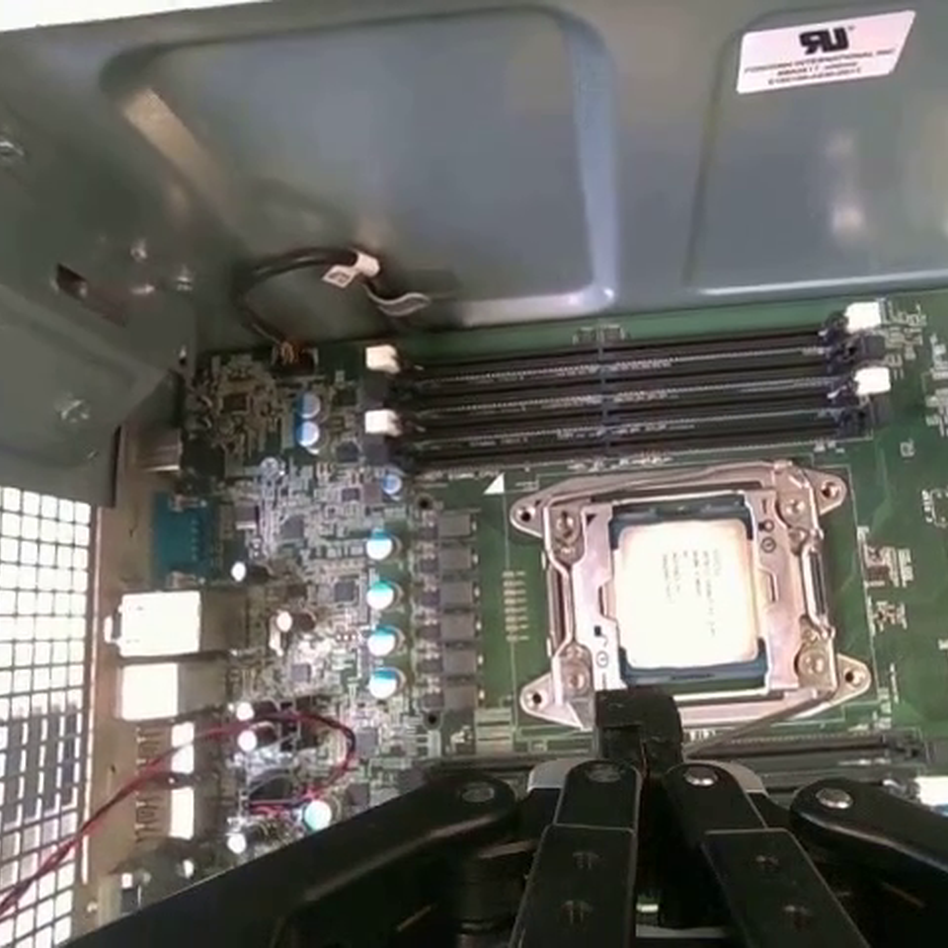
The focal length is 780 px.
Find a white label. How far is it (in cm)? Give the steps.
Pixel: (860, 48)
Opposite edges: (740, 64), (902, 42)
Apparent span = √((902 - 740)² + (64 - 42)²) = 163 px
Physical span ≈ 3.0 cm
Distance = focal length × physical span / apparent span = 780 × 3.0 / 163 = 14.4 cm
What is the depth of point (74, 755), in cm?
20.1
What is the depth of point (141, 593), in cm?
22.9
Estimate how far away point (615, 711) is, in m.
0.150
